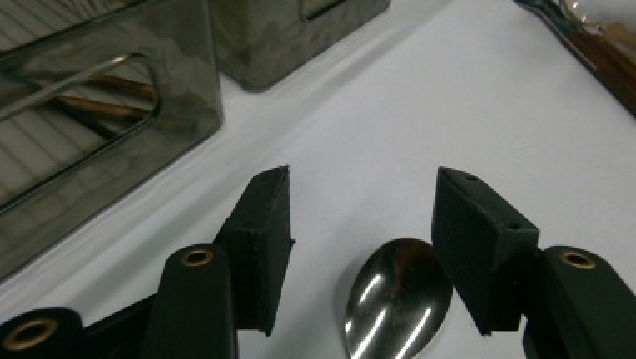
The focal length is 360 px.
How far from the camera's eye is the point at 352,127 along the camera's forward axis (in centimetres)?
20.3

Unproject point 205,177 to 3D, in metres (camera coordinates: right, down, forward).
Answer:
(-0.053, -0.001, 0.173)

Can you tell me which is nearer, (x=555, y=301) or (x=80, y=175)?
(x=555, y=301)

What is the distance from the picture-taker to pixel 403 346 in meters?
0.135

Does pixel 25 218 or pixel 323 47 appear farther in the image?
pixel 323 47

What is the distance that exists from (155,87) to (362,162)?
0.335 feet

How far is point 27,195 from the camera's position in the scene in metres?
0.123

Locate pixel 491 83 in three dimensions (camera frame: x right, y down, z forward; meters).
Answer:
(0.119, -0.066, 0.241)

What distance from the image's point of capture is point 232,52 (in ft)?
0.632

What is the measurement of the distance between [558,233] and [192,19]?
19.4cm

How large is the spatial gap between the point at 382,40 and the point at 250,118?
120 mm

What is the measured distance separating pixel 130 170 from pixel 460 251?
134mm

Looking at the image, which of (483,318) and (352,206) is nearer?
(483,318)

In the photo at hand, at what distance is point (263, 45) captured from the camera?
18.5 cm

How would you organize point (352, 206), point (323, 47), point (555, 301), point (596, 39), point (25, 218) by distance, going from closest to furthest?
point (555, 301), point (25, 218), point (352, 206), point (323, 47), point (596, 39)

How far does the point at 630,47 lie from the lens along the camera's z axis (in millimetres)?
268

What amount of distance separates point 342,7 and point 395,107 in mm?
71

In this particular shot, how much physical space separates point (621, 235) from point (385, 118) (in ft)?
0.452

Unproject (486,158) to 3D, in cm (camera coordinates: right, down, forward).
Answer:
(9.6, -1.2, 20.1)

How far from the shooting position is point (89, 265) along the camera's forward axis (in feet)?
0.472

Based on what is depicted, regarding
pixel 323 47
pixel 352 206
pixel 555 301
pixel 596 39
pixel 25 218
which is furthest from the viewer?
pixel 596 39

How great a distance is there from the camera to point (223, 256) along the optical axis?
0.068 metres

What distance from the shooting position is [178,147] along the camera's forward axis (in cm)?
17.1
